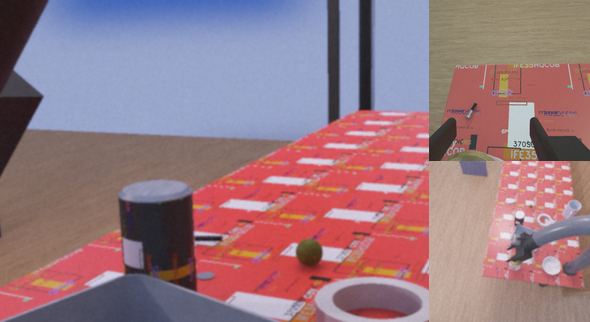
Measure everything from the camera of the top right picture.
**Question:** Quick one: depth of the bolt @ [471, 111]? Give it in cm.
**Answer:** 26.1 centimeters

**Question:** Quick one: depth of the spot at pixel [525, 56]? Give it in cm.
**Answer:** 115.3 centimeters

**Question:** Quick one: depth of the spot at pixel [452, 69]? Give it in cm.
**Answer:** 115.2 centimeters

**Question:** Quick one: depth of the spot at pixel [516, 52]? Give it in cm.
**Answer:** 118.0 centimeters

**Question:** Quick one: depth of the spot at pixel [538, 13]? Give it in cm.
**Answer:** 136.6 centimeters

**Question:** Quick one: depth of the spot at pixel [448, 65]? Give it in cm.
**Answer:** 117.5 centimeters

